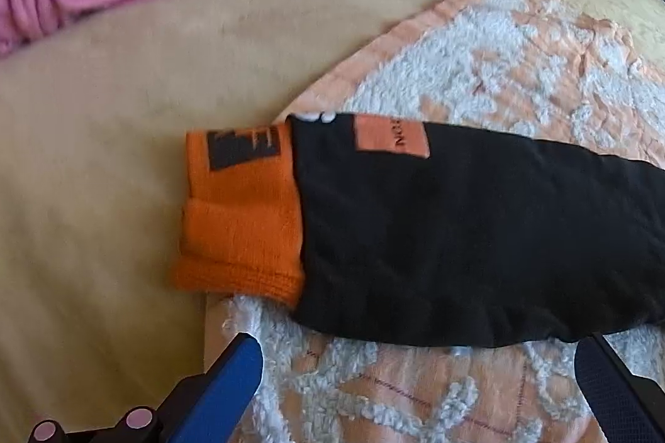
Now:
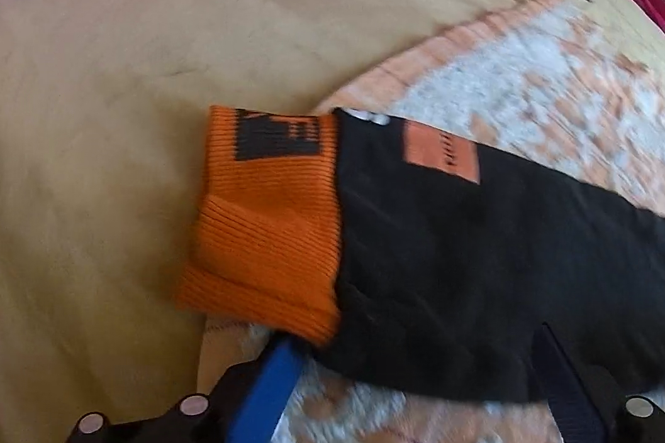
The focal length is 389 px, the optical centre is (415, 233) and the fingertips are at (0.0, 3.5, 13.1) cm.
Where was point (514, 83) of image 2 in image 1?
[464, 62]
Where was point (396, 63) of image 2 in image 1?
[345, 66]
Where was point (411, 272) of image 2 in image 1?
[370, 240]
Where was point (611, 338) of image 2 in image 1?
[581, 280]
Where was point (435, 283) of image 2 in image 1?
[393, 247]
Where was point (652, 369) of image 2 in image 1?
[628, 305]
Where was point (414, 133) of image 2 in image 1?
[363, 124]
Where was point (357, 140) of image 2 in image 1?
[310, 138]
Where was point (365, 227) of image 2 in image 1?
[324, 208]
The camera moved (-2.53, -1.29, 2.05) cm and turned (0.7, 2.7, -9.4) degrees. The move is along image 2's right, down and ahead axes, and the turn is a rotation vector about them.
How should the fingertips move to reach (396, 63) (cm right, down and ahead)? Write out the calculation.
Same point in image 1: (345, 66)
Lens distortion: large, but it mostly cancels out here
Corrected for the turn = (345, 66) rotated by (-0.7, -2.7, 9.4) degrees = (354, 60)
Shift in x = 354 − 396 = -42 px
Pixels from centre = 354 − 415 = -61 px
Depth = (focal length × move right − pixels from centre × move ahead) / shift = (389 × (-2.53) − (-61) × 2.05) / (-42) = (-984.17 − (-125.05)) / (-42) = -859.12 / (-42) = 20.5 cm
Right of the camera ≈ -1.1 cm
Down from the camera ≈ -9.6 cm
Offset = (right, down, depth) − fingertips = (-1.1, -9.6, 20.5) − (0.0, 3.5, 13.1) = (-1.1, -13.1, 7.4) cm
Between the fingers? no
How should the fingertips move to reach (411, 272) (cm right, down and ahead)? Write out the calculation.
Same point in image 1: (370, 240)
Lens distortion: small
Corrected for the turn = (370, 240) rotated by (-0.7, -2.7, 9.4) degrees = (350, 236)
Shift in x = 350 − 411 = -61 px
Pixels from centre = 350 − 415 = -65 px
Depth = (focal length × move right − pixels from centre × move ahead) / shift = (389 × (-2.53) − (-65) × 2.05) / (-61) = (-984.17 − (-133.25)) / (-61) = -850.92 / (-61) = 13.9 cm
Right of the camera = (x − centre x) × depth / focal length = (411 − 415) × 13.9 / 389 = -0.1 cm
Down from the camera = (y − centre y) × depth / focal length = (272 − 233) × 13.9 / 389 = 1.4 cm
Offset = (right, down, depth) − fingertips = (-0.1, 1.4, 13.9) − (0.0, 3.5, 13.1) = (-0.1, -2.1, 0.8) cm
Between the fingers? maybe
